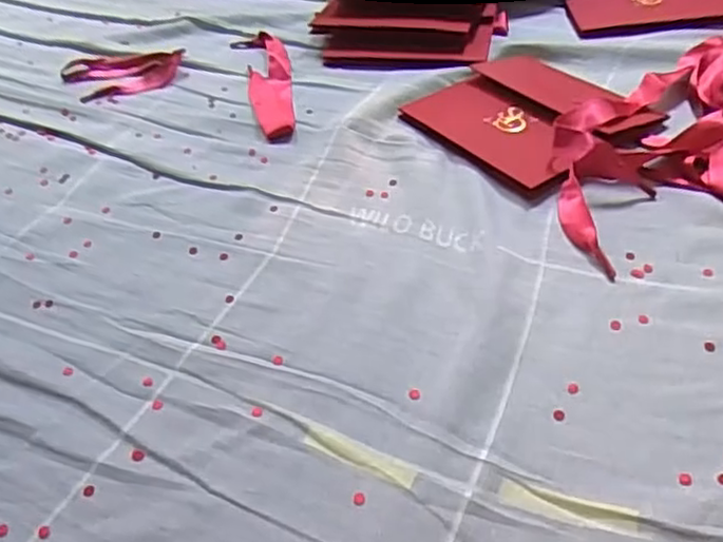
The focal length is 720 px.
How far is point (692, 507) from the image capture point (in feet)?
0.988

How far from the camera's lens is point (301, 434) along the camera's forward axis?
34.6 cm

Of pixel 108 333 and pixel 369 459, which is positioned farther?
pixel 108 333

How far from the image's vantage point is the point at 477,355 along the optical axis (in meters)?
0.370

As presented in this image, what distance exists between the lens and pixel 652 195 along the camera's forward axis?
46.0 centimetres

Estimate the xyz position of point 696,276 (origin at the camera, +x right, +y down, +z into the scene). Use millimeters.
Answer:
(189, 3, 405)

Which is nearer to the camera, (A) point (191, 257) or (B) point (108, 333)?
(B) point (108, 333)

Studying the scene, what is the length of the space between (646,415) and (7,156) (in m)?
0.502

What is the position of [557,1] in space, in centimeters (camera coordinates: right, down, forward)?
(18.9, -25.9, 68.8)

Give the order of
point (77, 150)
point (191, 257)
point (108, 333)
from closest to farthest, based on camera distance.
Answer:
1. point (108, 333)
2. point (191, 257)
3. point (77, 150)

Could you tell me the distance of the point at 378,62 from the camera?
62.6cm

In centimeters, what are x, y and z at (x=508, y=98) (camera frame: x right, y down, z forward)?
(11.3, -13.3, 55.4)

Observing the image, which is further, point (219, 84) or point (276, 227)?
point (219, 84)

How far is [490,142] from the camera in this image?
513 mm

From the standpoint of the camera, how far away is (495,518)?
0.307m

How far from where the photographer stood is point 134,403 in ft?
1.206

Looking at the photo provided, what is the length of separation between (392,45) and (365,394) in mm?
394

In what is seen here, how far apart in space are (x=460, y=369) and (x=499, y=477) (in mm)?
63

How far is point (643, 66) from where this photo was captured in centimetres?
58.2

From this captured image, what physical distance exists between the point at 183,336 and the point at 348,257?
0.358ft

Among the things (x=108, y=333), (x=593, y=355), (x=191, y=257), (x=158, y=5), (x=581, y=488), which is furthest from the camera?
(x=158, y=5)

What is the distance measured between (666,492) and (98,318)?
310 mm

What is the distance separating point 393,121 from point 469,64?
94 millimetres
